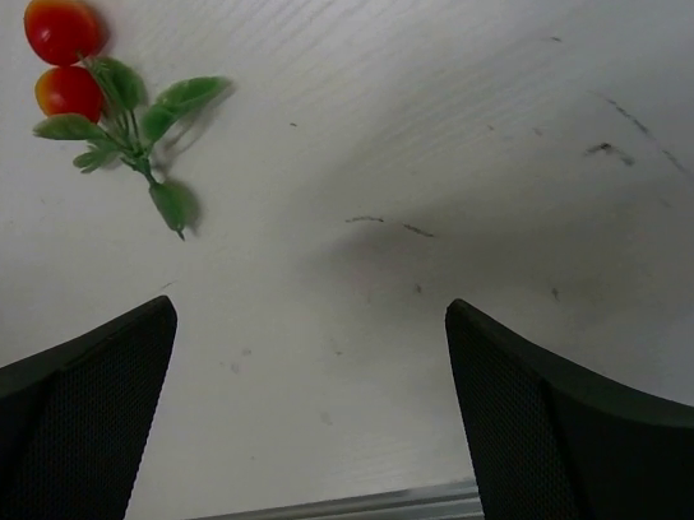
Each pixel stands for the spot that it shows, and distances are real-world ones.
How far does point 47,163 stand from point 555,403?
246mm

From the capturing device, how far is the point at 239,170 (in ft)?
0.67

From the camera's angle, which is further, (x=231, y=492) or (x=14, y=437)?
(x=231, y=492)

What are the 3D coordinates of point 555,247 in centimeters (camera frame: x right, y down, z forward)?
(7.4, -0.4, 17.8)

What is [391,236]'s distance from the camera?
196 mm

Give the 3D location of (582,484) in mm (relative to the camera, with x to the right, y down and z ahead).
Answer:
(33, 31, 71)

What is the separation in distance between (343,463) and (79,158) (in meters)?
0.20

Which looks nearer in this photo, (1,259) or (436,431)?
(436,431)

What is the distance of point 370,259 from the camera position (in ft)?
0.67

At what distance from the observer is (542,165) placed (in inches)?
6.55

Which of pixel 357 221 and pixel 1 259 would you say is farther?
pixel 1 259

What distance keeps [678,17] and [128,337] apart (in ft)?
0.55

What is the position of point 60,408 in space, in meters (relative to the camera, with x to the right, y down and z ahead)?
(-0.050, 0.026, 0.085)

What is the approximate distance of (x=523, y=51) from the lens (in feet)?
0.50

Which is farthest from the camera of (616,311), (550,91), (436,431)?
(436,431)

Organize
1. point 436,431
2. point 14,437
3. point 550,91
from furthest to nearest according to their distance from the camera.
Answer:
point 436,431 > point 550,91 > point 14,437

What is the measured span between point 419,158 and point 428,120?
14 mm

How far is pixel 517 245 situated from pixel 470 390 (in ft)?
0.24

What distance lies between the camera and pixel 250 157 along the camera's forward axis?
0.20 meters

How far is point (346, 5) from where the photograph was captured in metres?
0.16

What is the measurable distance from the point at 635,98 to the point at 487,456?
113mm

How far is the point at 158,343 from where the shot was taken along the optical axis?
0.13 metres

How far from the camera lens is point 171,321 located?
0.14 meters
